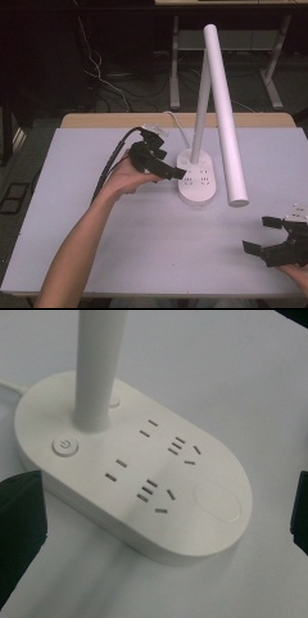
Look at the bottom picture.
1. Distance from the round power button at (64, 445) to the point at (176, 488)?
0.08 metres.
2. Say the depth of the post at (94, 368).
0.15 metres.
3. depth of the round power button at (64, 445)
0.18 metres.
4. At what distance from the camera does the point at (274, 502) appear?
0.24 metres.
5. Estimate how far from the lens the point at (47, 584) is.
0.17 metres.
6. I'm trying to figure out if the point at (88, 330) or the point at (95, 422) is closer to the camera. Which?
The point at (88, 330).
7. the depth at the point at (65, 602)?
0.16 metres.
